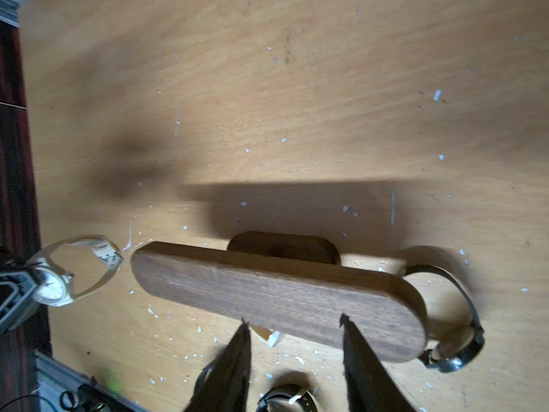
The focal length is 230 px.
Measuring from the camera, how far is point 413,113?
17.9 cm

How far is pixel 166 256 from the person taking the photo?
20.8cm

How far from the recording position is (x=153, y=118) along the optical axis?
0.34 metres

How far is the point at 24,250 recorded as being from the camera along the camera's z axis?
57.2 cm

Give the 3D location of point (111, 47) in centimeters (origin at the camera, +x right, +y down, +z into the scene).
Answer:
(-24.7, -22.6, 37.0)

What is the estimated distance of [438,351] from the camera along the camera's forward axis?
167 mm

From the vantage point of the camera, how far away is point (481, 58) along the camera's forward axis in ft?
0.51

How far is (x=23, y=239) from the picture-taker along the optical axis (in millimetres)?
569

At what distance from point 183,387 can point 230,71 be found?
1.331 feet

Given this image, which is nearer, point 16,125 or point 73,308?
point 73,308

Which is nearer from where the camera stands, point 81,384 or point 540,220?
point 540,220

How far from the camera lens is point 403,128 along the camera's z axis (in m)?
0.18

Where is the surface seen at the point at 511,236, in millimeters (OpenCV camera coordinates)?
(172, 20, 154)

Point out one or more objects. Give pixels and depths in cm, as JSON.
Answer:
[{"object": "white watch", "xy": [60, 278], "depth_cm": 21.7}, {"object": "black watch", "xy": [456, 321], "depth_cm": 17.5}]

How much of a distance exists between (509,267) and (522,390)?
8.6 cm

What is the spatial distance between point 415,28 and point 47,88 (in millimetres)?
631

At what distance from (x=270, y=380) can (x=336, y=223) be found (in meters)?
0.19

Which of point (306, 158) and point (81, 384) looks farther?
point (81, 384)
